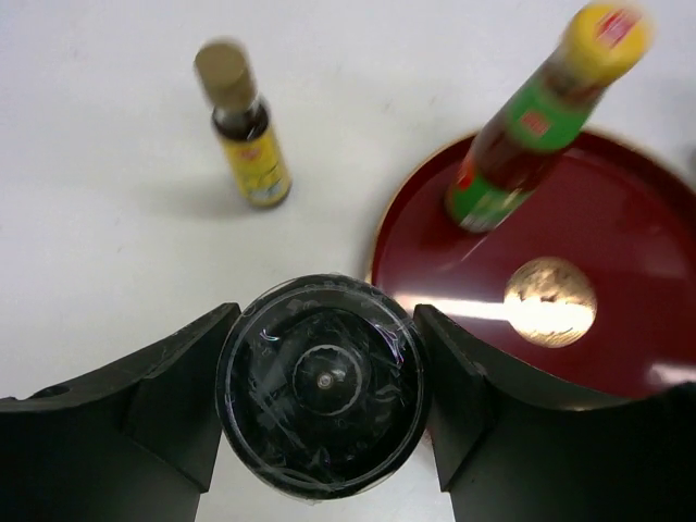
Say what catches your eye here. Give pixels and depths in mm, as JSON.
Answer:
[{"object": "black cap", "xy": [322, 383], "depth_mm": 111}, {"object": "yellow label", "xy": [257, 168], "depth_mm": 289}]

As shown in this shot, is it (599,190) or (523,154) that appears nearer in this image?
(523,154)

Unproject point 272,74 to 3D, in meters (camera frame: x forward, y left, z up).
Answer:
(0.392, 0.063, 0.179)

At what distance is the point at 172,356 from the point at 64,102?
1.300 ft

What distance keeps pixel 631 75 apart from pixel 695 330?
0.787 ft

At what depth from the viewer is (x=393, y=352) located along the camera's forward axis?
11.4 centimetres

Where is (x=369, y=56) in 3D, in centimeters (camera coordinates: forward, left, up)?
(39.8, -2.8, 19.9)

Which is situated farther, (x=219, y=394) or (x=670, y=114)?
(x=670, y=114)

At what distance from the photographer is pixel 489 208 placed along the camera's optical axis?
297mm

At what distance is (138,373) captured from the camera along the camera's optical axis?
0.085m

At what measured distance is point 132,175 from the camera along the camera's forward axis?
36.5cm

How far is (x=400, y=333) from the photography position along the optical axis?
4.54 inches

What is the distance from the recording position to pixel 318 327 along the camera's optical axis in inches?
4.52

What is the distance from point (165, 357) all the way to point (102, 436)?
0.100 ft

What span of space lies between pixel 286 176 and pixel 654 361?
321 mm

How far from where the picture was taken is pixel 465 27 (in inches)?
16.07

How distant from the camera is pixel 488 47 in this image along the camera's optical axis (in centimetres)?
40.2

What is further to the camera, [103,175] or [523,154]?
[103,175]
